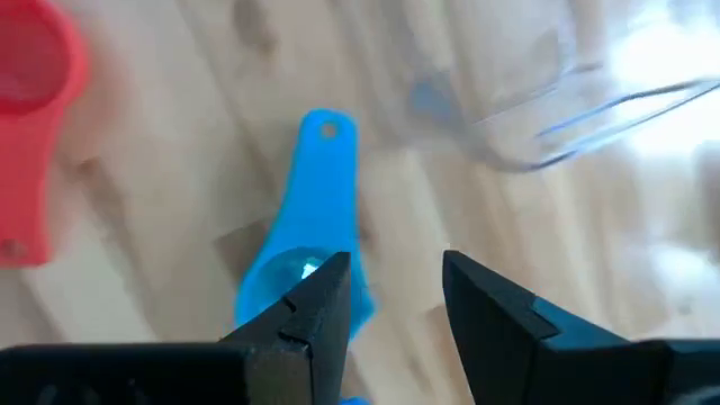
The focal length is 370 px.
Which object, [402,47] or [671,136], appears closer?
[402,47]

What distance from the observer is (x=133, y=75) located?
0.185 meters

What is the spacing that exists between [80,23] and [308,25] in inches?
4.39

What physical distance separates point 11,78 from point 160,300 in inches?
4.97

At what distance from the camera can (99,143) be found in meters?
0.184

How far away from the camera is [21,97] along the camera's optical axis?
0.167 metres

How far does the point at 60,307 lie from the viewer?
189mm

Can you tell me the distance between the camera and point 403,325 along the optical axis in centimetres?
24.2

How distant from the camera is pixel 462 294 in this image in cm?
8.9

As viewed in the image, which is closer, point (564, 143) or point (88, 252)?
point (88, 252)

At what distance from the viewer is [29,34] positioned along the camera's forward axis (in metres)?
0.158

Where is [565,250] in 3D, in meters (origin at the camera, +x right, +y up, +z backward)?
(0.147, -0.035, -0.269)

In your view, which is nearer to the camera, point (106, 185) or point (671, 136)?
point (106, 185)

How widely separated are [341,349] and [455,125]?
0.182 meters

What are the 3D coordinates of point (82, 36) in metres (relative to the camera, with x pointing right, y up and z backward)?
(-0.140, 0.082, -0.177)

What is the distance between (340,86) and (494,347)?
175mm

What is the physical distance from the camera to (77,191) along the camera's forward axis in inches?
7.25

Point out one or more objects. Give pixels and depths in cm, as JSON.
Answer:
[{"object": "teal cup", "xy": [295, 253], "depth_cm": 17.9}]
